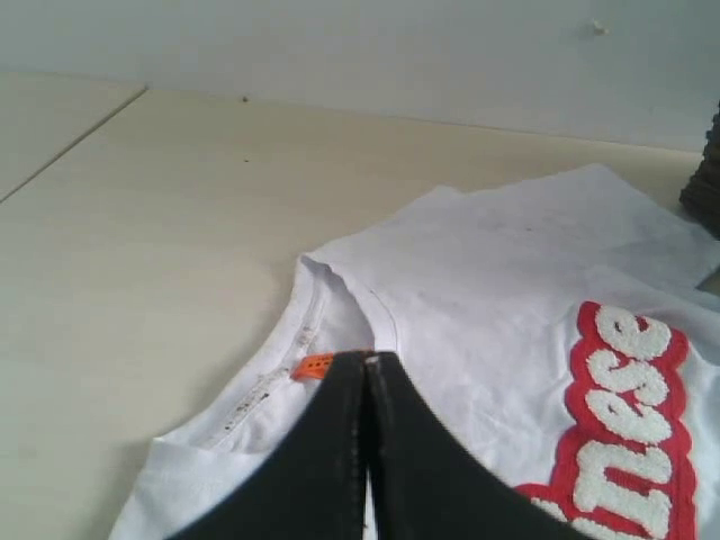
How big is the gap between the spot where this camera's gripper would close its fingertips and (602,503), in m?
0.220

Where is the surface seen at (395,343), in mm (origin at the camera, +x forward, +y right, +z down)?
(357, 24, 63)

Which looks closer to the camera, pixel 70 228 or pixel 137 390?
pixel 137 390

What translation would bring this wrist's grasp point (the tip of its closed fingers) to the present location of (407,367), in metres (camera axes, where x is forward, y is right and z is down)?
(0.224, 0.029, 0.044)

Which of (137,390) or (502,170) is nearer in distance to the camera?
(137,390)

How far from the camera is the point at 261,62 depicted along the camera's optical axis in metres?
0.664

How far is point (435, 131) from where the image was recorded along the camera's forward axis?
66.1 centimetres

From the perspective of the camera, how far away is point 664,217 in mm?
518

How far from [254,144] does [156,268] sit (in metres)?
0.226

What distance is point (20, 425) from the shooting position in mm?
302

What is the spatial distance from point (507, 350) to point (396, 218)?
171 millimetres

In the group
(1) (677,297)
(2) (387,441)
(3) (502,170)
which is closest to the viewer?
(2) (387,441)

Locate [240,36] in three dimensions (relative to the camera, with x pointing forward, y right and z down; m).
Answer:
(0.647, -0.137, -0.242)

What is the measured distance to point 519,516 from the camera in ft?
0.201

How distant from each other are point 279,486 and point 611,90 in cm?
66.0

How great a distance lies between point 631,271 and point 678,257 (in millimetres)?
54

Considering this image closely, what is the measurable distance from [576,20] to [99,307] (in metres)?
0.533

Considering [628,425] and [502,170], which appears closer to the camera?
[628,425]

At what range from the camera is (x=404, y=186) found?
0.545m

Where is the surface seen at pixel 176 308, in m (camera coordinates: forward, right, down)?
(0.383, -0.125, 0.044)

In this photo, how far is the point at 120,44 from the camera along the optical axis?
0.676 m

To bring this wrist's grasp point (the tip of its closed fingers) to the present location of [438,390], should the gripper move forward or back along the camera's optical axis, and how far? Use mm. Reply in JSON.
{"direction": "forward", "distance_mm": 211}

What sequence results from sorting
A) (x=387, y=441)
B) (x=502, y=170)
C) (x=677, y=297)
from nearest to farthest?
(x=387, y=441), (x=677, y=297), (x=502, y=170)

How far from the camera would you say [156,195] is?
505mm

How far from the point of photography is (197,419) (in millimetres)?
305

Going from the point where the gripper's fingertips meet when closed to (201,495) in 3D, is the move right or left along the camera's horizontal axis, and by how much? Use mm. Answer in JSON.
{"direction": "left", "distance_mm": 76}

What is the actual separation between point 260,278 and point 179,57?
1.279ft
